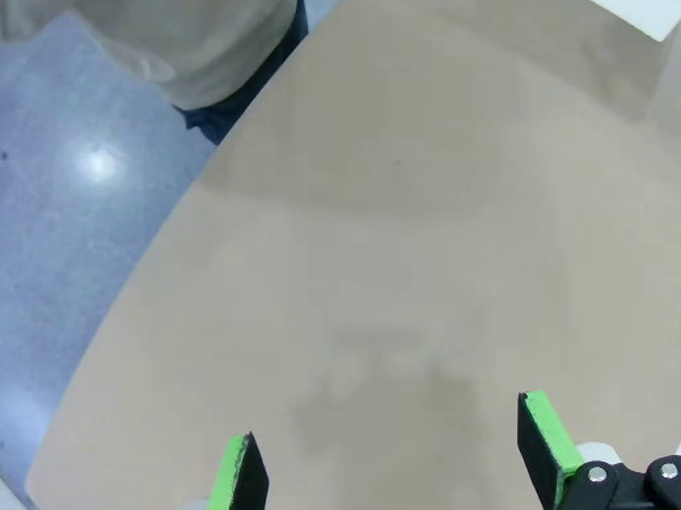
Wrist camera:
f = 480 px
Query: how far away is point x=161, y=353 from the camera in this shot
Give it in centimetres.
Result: ~47.2 cm.
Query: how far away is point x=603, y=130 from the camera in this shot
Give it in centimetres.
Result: ~46.7 cm.
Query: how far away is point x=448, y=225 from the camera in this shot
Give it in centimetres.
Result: ~46.6 cm.
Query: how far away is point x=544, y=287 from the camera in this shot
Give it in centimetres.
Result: ~44.0 cm.
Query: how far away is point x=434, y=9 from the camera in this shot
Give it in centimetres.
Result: ~52.6 cm.
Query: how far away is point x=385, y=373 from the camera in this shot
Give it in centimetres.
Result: ~44.1 cm.
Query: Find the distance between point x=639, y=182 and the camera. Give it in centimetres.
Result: ~44.9 cm.
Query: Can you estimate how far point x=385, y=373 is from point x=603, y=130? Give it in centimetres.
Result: ~35.9 cm.
